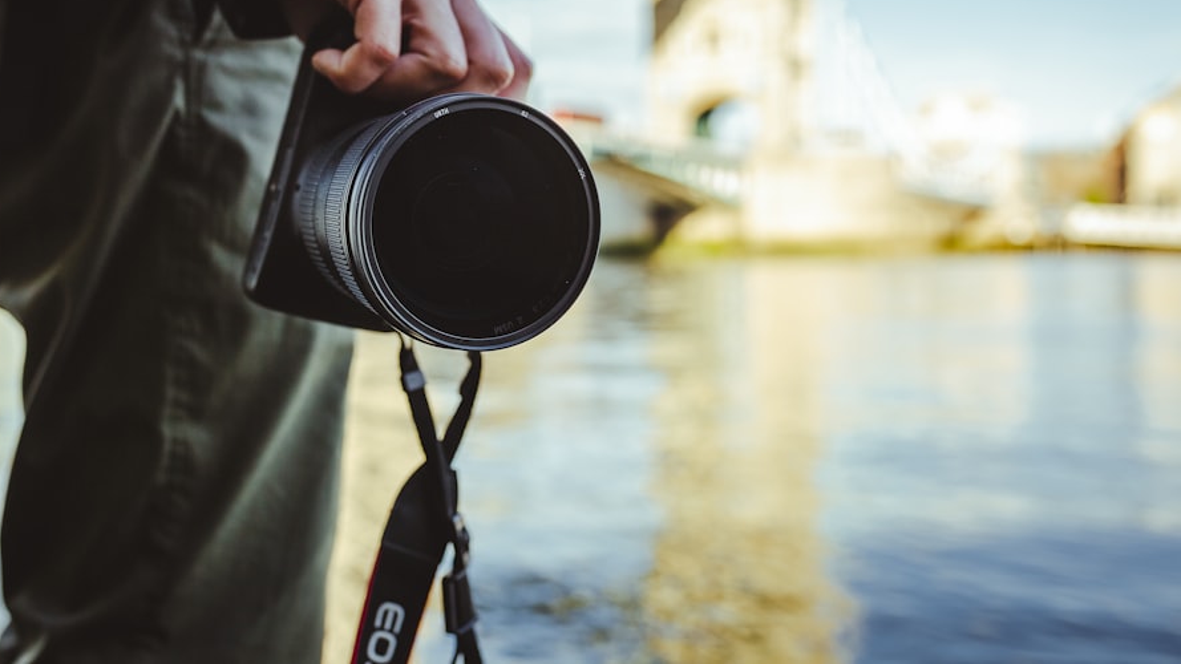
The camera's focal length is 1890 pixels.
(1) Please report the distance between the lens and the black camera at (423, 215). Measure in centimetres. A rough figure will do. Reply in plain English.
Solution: Approximately 70cm.
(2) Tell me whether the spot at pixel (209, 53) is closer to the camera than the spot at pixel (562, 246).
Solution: no
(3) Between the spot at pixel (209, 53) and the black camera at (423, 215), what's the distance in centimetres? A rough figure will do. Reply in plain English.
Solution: 18cm or so.
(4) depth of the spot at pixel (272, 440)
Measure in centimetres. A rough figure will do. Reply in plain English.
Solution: Around 84cm.
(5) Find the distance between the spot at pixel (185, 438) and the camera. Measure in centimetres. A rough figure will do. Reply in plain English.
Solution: Somewhere near 82cm.
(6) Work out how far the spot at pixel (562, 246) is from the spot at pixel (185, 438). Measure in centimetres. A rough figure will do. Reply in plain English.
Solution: Approximately 22cm.
